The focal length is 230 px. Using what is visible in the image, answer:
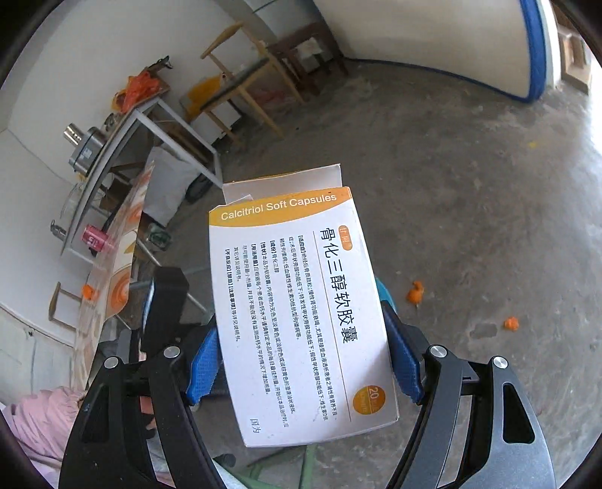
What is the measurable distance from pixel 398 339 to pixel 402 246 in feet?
1.661

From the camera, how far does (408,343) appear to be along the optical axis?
78 mm

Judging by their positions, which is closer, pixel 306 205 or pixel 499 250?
pixel 306 205

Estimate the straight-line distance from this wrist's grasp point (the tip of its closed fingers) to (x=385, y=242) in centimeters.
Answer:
49.2

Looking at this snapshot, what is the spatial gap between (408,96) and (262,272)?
1081 mm

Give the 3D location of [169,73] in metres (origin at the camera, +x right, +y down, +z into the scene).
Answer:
(-1.304, -1.656, 1.413)

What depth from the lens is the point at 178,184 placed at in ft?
4.977

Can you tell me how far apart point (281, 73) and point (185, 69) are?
4.259ft

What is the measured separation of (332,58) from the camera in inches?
53.89

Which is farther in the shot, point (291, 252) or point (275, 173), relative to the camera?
point (275, 173)

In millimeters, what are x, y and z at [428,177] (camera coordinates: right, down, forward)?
(350, -206, 586)

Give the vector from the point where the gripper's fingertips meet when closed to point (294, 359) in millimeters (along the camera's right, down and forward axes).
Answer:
(-6, 8, -44)

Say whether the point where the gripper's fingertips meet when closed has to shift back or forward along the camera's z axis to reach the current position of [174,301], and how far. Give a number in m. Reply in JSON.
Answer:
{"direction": "forward", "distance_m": 0.025}

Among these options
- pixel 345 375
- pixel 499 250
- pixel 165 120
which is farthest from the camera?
pixel 165 120

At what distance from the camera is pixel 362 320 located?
90 millimetres

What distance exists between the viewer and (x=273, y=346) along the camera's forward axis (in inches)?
3.41

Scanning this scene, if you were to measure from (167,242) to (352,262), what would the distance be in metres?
1.616

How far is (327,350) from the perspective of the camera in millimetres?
86

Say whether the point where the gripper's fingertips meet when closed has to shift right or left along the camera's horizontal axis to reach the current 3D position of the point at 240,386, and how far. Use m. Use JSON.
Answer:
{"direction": "left", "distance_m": 0.029}

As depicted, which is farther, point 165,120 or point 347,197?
point 165,120

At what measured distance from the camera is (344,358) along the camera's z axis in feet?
0.279

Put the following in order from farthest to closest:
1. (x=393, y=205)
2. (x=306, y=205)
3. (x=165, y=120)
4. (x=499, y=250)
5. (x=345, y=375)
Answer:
(x=165, y=120)
(x=393, y=205)
(x=499, y=250)
(x=306, y=205)
(x=345, y=375)

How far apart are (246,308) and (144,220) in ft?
5.828

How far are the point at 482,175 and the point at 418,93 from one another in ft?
1.845

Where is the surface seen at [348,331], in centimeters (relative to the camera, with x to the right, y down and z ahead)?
(1.6, 3.4, 8.9)

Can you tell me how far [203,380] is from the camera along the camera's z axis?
71 mm

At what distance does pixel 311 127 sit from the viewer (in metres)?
1.042
